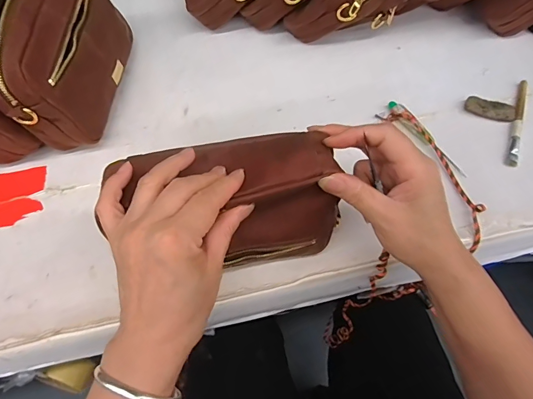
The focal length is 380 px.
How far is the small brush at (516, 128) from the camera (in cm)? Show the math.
Edges: (522, 80), (510, 167)
Real size across the line of sight ≈ 10.0 cm
Size in pixels = √((522 − 510)² + (167 − 80)²) = 88 px
Depth = focal length × real size / size in pixels = 380 × 10.0 / 88 = 43.2 cm
